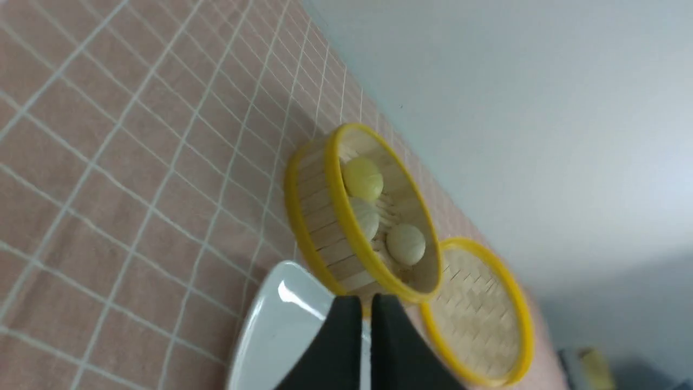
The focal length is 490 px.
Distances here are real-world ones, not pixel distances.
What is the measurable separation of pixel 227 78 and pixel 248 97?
0.031 meters

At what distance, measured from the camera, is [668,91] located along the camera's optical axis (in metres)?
0.805

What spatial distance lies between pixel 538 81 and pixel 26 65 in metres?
0.737

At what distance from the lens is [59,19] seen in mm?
332

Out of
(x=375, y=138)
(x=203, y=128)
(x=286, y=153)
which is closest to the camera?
(x=203, y=128)

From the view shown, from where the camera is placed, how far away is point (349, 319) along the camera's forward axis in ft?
0.329

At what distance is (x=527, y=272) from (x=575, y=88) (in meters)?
0.481

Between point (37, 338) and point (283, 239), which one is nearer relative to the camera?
point (37, 338)

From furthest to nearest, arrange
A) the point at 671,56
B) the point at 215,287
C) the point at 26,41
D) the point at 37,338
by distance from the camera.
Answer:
the point at 671,56 > the point at 215,287 > the point at 26,41 > the point at 37,338

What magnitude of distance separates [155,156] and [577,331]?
1.233 metres

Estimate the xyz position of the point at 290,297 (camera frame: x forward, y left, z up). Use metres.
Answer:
(0.412, 0.049, -0.081)

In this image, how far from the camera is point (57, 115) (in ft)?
0.991

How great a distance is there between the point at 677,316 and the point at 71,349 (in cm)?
133.7

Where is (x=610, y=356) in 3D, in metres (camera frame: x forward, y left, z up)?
(1.331, -0.708, -0.421)

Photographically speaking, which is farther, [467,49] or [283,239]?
[467,49]

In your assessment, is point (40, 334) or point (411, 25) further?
point (411, 25)

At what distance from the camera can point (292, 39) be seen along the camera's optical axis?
2.173 feet

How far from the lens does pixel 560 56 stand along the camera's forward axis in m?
0.782

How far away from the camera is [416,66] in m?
0.819

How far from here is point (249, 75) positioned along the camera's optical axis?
0.523 m

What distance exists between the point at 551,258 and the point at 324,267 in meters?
0.796

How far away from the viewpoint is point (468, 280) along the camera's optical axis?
76.0cm

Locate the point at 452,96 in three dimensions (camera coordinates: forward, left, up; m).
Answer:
(0.848, -0.180, 0.181)
